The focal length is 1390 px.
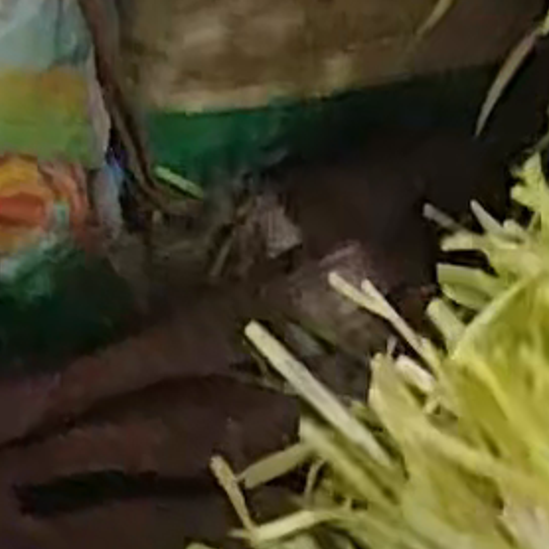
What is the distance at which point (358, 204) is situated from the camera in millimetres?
1051

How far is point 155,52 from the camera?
0.920 m

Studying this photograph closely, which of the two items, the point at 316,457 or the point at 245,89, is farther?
the point at 245,89

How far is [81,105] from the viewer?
2.941 feet

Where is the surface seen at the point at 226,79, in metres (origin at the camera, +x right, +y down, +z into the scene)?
(-0.033, -0.132, 0.943)

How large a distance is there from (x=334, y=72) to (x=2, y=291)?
0.881ft

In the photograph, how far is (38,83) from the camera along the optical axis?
85.5 cm

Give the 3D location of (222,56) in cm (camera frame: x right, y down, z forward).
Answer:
(-3.5, -14.8, 93.7)

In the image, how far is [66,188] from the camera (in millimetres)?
882

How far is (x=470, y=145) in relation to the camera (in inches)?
39.35

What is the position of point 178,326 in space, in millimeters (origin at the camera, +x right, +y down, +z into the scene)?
(-64, 35, 919)

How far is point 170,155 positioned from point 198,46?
201mm

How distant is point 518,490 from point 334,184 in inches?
23.18

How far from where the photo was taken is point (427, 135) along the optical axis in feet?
3.322

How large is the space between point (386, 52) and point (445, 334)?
16.24 inches

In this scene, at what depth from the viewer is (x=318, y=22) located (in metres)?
0.927

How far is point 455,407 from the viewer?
1.817ft

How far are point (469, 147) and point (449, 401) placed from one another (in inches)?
18.65

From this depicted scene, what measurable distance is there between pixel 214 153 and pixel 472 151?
8.17 inches
